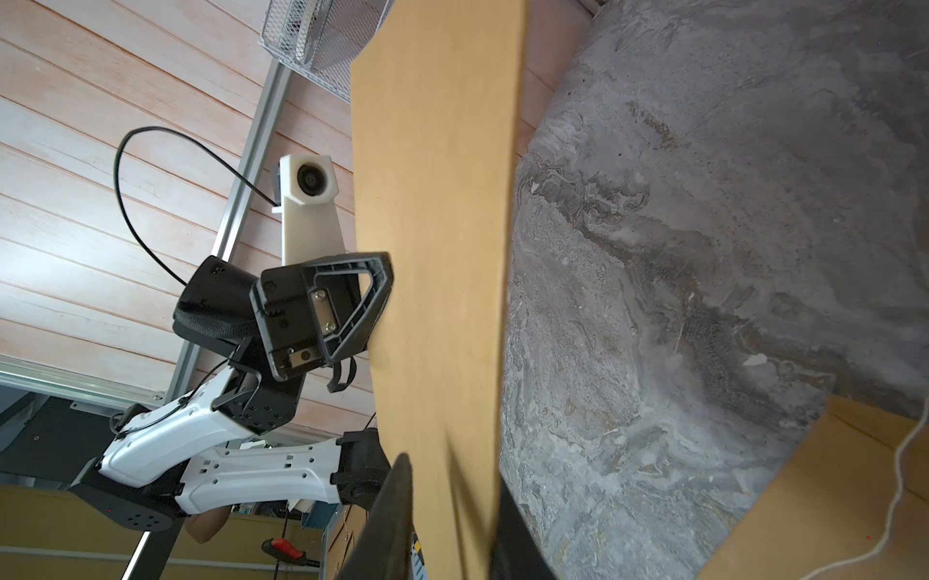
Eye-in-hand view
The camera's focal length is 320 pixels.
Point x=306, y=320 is 0.268 metres above the tabletop.
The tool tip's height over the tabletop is 0.222 metres.
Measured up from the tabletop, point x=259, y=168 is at 0.411 metres.
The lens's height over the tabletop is 0.276 metres.
